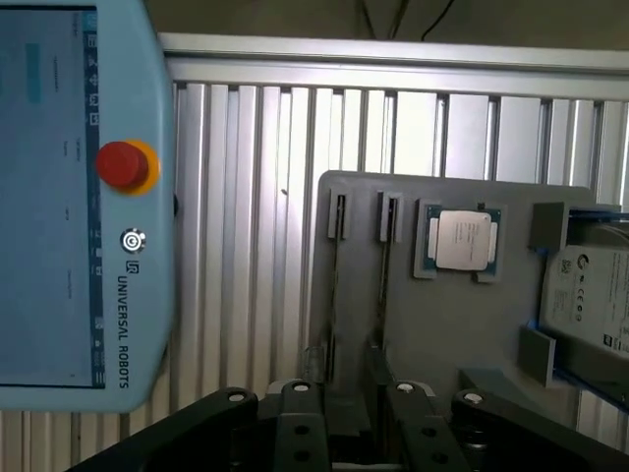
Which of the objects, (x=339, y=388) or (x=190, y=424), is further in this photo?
(x=339, y=388)

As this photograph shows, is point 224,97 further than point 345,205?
Yes

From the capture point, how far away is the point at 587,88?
0.293m

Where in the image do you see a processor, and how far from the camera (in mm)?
(461, 241), 278 mm

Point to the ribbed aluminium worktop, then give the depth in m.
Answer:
(256, 198), 0.303 m

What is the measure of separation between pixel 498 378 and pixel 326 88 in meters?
0.252

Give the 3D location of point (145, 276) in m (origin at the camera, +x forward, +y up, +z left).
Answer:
(0.264, -0.025, 0.115)

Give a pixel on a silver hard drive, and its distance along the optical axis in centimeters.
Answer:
(594, 294), 23.4 centimeters

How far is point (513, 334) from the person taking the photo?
29.4cm

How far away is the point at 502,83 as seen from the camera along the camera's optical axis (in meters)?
0.294

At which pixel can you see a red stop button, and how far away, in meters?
[123,163], 0.238 meters

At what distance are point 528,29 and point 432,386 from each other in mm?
1131

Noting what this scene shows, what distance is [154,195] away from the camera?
10.24 inches

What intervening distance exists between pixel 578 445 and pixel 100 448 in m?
0.350

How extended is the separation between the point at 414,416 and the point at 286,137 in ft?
0.810

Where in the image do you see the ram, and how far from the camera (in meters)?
(335,284), 0.292 meters

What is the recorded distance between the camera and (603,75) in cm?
29.3

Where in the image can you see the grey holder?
[461, 334]

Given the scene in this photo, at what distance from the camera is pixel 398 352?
296 mm

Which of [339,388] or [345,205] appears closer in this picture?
[345,205]

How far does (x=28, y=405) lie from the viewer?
0.272 m

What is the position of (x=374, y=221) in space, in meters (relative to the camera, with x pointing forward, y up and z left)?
(0.291, 0.014, -0.046)

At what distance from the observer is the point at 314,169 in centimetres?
30.0
